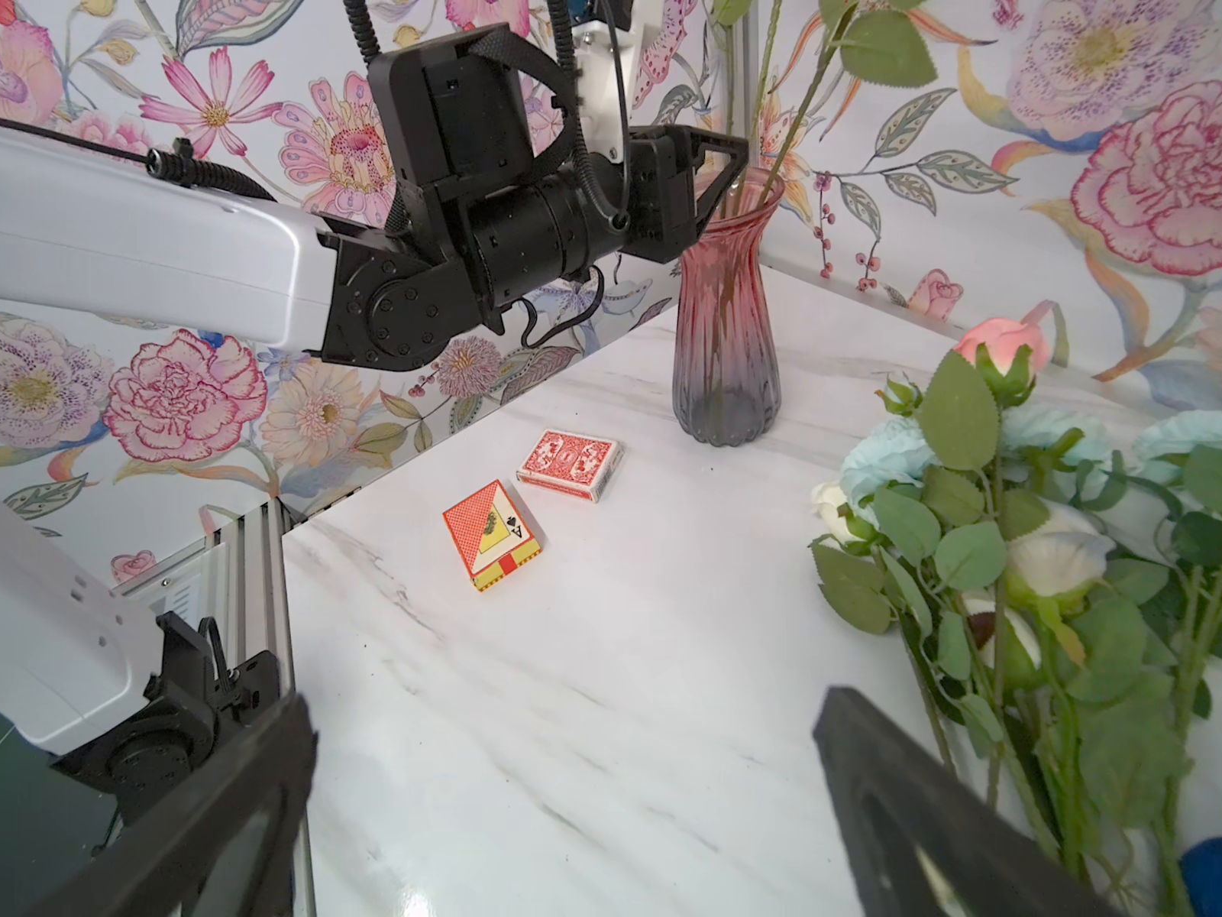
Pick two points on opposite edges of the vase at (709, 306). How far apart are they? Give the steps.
Physical size ≈ 7.2 cm
Edge pixels: (678, 306), (766, 307)
Apparent size = √((766 − 678)² + (307 − 306)²) = 88 px
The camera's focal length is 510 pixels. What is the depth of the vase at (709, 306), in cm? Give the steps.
Depth = focal length × physical size / apparent size = 510 × 7.2 / 88 = 41.7 cm
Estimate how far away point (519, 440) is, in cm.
59.7
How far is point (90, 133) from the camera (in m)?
0.420
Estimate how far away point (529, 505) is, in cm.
52.5
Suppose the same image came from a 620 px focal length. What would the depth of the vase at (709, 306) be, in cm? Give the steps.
Depth = focal length × physical size / apparent size = 620 × 7.2 / 88 = 50.7 cm
